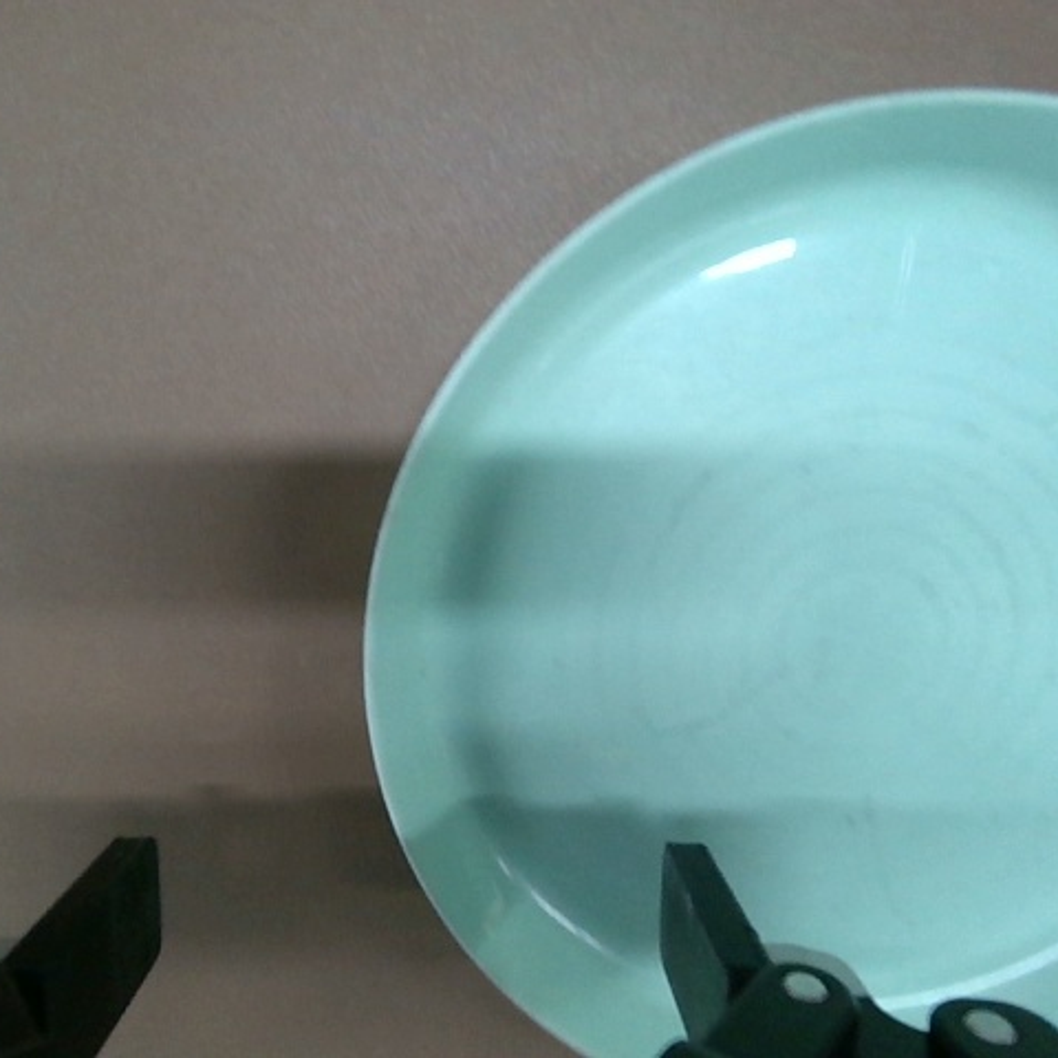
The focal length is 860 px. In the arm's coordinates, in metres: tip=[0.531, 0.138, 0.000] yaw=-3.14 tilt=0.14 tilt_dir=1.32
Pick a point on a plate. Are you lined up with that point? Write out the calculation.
Plate: pixel (772, 563)
Spot straight below the gripper: (413, 861)
Offset right in the image ≈ 0.067 m
Offset up in the image ≈ 0.057 m
Image right, in the arm's axes = (cos(yaw), sin(yaw)) = (cos(-3.14), sin(-3.14)) = (-1.000, -0.002)
Image up, in the arm's axes = (-sin(yaw), cos(yaw)) = (0.002, -1.000)
Move = offset right · image right + offset up · image up = 0.067 · (-1.000, -0.002) + 0.057 · (0.002, -1.000) = (-0.067, -0.057) m
New position = tip + move = (0.531, 0.138) + (-0.067, -0.057) = (0.464, 0.081) m
Distance to move = √((-0.067)² + (-0.057)²) = 0.088 m
Lined up (within 0.02 m)? 0.088 ≥ 0.02, so no
